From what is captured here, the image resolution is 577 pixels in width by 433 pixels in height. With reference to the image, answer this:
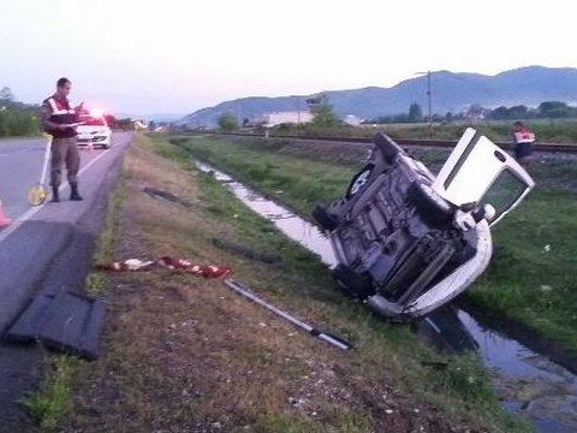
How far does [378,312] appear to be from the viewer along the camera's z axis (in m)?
10.2

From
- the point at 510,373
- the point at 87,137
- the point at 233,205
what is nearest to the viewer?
the point at 510,373

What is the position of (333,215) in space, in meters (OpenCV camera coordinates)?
(0.71, -0.01, 12.87)

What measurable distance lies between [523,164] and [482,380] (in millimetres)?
13977

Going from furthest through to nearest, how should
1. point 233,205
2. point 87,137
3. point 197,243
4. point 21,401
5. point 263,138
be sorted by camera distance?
point 263,138 → point 87,137 → point 233,205 → point 197,243 → point 21,401

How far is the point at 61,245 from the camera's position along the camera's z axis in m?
9.12

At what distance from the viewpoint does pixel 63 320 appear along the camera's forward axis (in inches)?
232

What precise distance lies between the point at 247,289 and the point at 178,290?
1.44m

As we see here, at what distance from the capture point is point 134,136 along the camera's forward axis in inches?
2343

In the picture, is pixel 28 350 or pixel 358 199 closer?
pixel 28 350

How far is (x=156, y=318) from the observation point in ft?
21.6

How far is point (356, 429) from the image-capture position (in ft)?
17.4

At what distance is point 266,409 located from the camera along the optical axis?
509 centimetres

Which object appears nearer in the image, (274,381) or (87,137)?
(274,381)

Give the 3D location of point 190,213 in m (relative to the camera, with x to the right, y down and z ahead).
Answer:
(-1.96, -0.06, 16.50)

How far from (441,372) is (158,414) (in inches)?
153

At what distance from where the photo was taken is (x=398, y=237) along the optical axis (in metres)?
10.2

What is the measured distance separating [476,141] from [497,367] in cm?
272

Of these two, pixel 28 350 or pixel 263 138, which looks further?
pixel 263 138

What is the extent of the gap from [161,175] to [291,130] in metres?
46.7

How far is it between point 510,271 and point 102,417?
374 inches

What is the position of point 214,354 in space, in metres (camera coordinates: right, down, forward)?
(-0.54, 1.00, 5.98)

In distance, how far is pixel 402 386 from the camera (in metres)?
6.81
